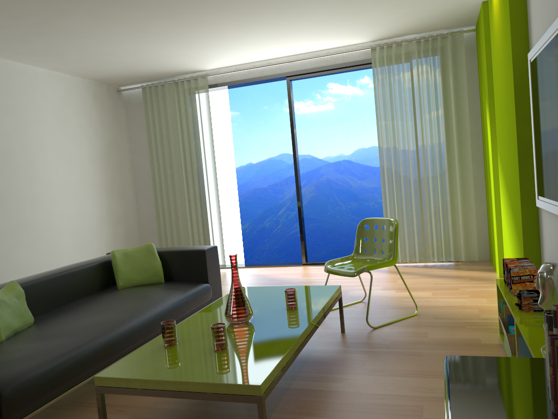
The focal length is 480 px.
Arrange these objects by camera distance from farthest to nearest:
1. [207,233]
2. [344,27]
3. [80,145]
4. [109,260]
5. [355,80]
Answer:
1. [355,80]
2. [207,233]
3. [80,145]
4. [344,27]
5. [109,260]

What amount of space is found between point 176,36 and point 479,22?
3072mm

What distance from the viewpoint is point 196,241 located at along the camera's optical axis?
6.57 meters

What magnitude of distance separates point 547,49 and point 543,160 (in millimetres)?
612

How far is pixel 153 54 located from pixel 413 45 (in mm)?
2921

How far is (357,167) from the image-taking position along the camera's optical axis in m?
12.1

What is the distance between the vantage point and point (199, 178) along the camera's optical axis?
21.4 feet

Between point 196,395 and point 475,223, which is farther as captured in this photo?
point 475,223

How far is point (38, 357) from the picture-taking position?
248 centimetres

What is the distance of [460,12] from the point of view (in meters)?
4.82

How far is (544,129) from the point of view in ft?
8.68

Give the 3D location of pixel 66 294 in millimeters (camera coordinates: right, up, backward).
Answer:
(-1570, -627, -3575)

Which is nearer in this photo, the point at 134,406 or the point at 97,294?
the point at 134,406

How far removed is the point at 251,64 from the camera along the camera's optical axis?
616cm

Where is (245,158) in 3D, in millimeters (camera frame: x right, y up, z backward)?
(-850, 1293, -12262)

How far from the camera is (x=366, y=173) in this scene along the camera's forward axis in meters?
12.1

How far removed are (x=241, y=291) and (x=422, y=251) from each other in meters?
3.45

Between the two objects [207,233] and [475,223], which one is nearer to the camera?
[475,223]

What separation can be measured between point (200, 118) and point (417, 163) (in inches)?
112

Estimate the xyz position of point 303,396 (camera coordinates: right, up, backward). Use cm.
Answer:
(13, -99, -256)

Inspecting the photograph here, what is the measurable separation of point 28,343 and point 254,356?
4.49 ft

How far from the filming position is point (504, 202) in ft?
12.9

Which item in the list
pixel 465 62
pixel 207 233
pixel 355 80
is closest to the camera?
pixel 465 62
